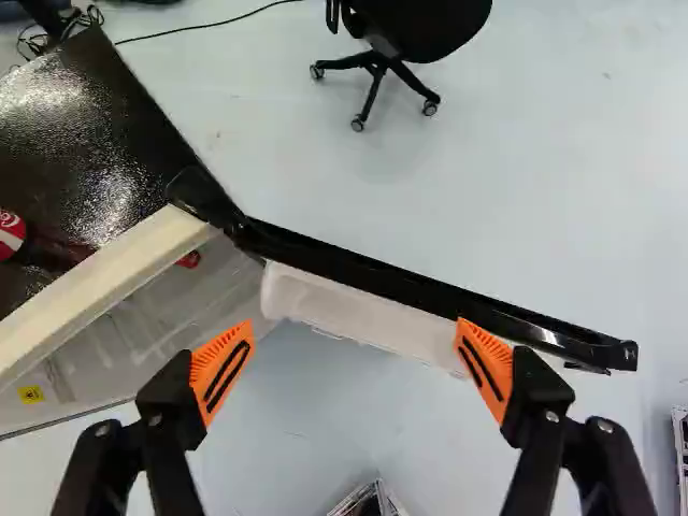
The spot at pixel <178, 496> lies at roughly 0.08 meters from the camera.
The depth of the spot at pixel <147, 404> is 0.10 meters.
The estimated depth of the spot at pixel <528, 41> from the camera is 1.47 meters.
When the spot at pixel <297, 501> and the spot at pixel <491, 123> are compared by camera distance, the farther is the spot at pixel <491, 123>.
From the viewpoint of this photo, the spot at pixel <333, 123> is 1.28 meters away.
